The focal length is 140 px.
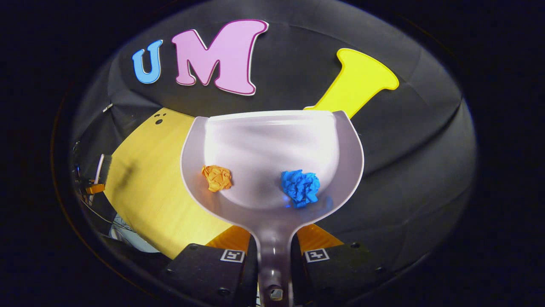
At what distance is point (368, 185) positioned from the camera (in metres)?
0.38

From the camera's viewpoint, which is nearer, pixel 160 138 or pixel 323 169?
pixel 323 169

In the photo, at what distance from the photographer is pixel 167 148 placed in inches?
15.78

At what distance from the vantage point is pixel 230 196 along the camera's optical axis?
0.14m

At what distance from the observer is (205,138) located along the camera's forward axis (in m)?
0.16

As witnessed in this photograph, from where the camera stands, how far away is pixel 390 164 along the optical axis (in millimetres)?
321

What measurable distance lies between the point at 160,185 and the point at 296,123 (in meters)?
0.44

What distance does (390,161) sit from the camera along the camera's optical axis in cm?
31.4

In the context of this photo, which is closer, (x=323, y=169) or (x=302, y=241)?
(x=302, y=241)

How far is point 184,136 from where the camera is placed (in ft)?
1.49

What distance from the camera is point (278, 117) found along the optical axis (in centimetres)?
15.8

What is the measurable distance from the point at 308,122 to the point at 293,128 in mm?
23

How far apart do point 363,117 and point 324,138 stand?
20.6 cm

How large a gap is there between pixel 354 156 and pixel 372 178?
0.36 metres

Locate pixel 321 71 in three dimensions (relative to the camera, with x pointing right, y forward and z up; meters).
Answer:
(0.100, 0.218, 0.201)

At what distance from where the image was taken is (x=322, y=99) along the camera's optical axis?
11.04 inches

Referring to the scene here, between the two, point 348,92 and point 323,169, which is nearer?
point 323,169

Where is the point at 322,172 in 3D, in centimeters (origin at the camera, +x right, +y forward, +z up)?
(5.4, 14.2, -2.0)

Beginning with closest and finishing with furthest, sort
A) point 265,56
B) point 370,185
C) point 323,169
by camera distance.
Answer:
point 323,169 → point 265,56 → point 370,185

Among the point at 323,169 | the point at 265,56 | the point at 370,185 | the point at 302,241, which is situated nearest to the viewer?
the point at 302,241

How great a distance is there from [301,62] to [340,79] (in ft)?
0.30

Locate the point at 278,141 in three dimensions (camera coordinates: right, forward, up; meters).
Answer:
(0.006, 0.156, 0.020)

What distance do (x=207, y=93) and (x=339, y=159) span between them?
0.47 m
